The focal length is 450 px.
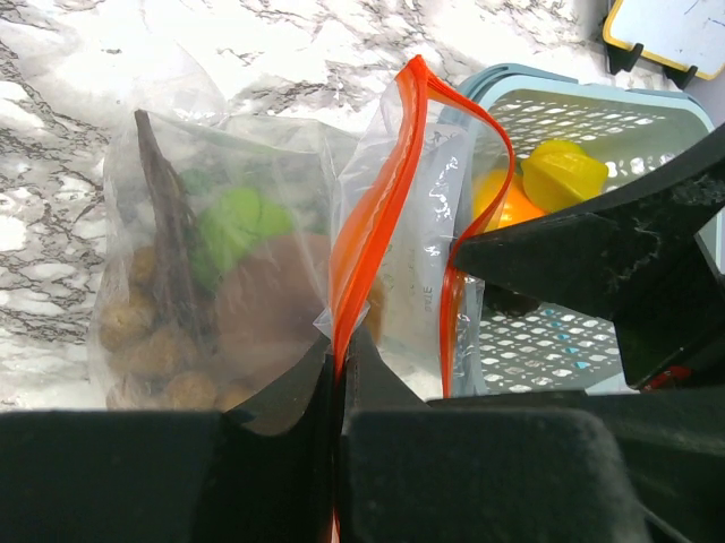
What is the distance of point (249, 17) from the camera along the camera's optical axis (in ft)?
1.041

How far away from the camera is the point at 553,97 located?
252 millimetres

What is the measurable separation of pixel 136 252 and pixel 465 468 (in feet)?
0.981

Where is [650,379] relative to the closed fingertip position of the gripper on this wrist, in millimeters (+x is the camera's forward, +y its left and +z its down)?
(12, -111, 19)

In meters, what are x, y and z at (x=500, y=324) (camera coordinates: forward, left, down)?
(0.400, -0.120, 0.042)

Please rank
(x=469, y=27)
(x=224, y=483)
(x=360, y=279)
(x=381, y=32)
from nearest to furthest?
(x=224, y=483) < (x=360, y=279) < (x=381, y=32) < (x=469, y=27)

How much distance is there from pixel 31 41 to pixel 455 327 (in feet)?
0.945

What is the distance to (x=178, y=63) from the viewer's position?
295 millimetres

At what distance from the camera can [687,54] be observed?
0.580 m

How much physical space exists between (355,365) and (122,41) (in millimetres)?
287

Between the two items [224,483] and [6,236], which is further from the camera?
[6,236]

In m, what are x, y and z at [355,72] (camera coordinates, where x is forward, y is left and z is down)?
(0.366, 0.010, -0.169)

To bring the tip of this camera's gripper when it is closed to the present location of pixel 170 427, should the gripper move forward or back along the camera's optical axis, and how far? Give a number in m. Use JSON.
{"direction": "back", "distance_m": 0.116}

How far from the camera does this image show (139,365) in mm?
281

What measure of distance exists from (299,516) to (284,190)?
28.2 cm

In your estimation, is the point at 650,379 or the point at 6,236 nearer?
the point at 650,379

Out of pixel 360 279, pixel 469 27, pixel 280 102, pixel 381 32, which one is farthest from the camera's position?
pixel 469 27

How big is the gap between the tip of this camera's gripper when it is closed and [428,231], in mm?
62

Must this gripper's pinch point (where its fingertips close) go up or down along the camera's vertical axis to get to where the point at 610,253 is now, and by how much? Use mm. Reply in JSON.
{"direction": "up", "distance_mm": 28}

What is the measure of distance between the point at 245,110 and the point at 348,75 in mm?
96

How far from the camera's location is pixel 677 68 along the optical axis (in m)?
0.594

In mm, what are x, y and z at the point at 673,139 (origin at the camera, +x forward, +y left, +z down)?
(346, -242, -109)

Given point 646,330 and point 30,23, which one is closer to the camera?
point 646,330

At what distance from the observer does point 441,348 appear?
198 mm

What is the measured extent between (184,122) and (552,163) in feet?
0.918

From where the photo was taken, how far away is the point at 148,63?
0.286 m

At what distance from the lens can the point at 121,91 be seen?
27.9 cm
